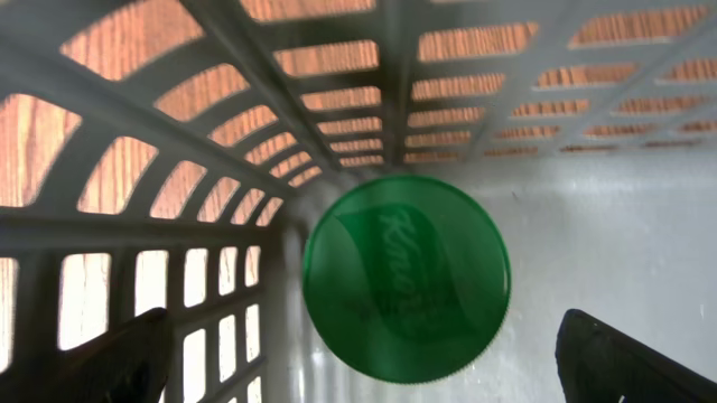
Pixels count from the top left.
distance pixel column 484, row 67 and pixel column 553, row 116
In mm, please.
about 52mm
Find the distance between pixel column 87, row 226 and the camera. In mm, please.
about 87mm
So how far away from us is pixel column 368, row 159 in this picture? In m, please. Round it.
about 0.18m
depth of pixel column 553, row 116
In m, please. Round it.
about 0.13m
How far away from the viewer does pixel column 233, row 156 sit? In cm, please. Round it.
about 12cm
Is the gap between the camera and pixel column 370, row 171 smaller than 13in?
yes
